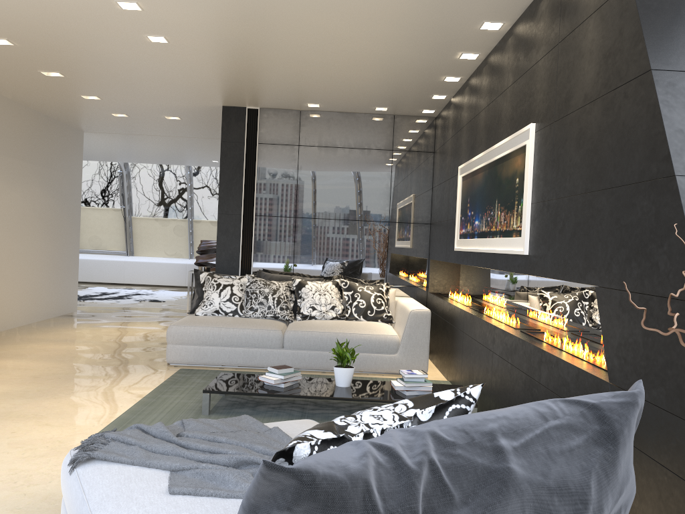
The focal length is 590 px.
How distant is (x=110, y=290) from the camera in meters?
13.2

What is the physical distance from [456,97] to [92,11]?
3457mm

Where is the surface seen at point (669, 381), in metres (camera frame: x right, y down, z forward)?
(1.15, 0.44, 2.09)

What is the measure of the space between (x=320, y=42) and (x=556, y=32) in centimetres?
203

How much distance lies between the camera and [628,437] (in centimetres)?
129

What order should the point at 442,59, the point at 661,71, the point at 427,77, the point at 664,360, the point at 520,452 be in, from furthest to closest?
the point at 427,77 > the point at 442,59 > the point at 661,71 > the point at 664,360 > the point at 520,452

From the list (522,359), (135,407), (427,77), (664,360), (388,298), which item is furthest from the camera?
(388,298)

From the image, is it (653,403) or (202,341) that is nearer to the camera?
(653,403)

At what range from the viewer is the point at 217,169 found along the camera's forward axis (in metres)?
14.6

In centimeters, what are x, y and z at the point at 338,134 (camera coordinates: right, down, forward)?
(-5, -150, 723)

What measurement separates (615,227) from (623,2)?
97 cm

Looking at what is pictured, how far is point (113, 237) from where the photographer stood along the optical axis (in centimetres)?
1511

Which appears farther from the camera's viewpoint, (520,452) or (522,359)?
(522,359)

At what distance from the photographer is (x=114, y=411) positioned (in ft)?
14.2

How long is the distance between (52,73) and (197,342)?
314 centimetres

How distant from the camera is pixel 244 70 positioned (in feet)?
18.6

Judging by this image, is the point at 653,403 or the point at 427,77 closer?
the point at 653,403

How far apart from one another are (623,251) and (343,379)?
102 inches

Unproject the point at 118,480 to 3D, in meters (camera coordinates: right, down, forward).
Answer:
(-0.77, 0.77, 2.05)

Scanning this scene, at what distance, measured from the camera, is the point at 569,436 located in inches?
49.6

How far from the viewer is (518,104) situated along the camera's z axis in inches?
156

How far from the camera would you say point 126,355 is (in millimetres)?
6346

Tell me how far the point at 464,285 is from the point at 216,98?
11.8ft
